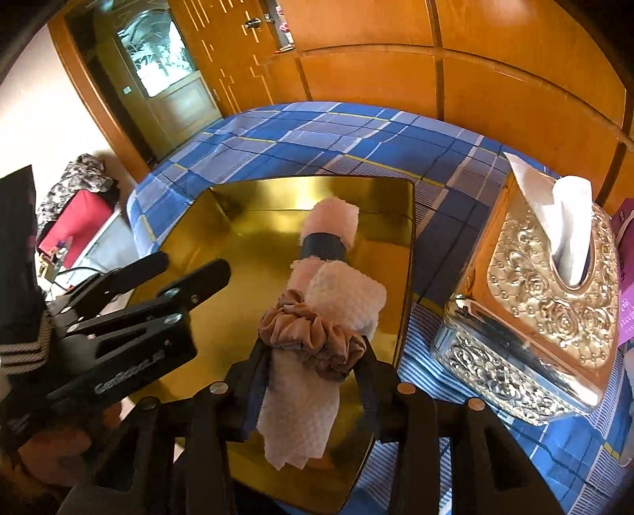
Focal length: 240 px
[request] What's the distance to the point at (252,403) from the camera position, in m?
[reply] Somewhere near 0.073m.
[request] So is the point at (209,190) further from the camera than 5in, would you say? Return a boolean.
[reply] True
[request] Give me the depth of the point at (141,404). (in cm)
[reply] The depth is 5.9cm.
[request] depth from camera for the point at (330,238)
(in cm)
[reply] Maybe 20.7cm.
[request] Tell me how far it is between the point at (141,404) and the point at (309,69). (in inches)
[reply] About 28.8in, straight-line.
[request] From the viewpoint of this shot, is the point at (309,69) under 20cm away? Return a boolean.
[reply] False
